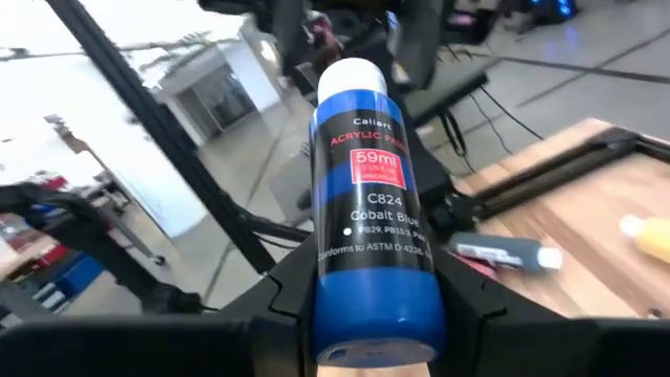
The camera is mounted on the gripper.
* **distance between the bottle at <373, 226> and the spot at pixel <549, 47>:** 14.4 feet
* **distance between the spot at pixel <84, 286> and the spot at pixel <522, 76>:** 15.3 feet
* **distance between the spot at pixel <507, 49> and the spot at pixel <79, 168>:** 18.0 feet
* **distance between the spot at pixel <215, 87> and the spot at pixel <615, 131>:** 16.1 feet
